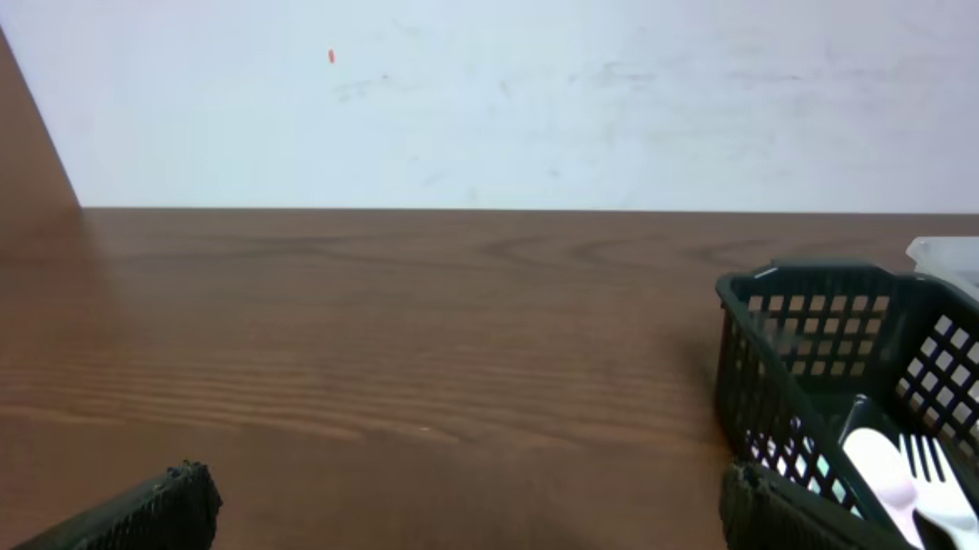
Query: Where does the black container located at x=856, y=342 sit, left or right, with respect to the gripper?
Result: right
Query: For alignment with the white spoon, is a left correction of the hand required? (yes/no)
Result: no
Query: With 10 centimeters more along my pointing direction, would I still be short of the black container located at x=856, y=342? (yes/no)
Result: yes
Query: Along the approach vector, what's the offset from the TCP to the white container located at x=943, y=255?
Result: 24.4 centimeters
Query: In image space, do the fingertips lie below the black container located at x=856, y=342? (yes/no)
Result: yes
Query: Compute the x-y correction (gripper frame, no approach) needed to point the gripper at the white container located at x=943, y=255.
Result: right by 30.0 centimeters / down by 5.0 centimeters
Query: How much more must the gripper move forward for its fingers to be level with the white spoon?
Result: 14.8 centimeters
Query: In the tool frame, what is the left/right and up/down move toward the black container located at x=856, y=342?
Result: right by 23.7 centimeters / down by 9.3 centimeters
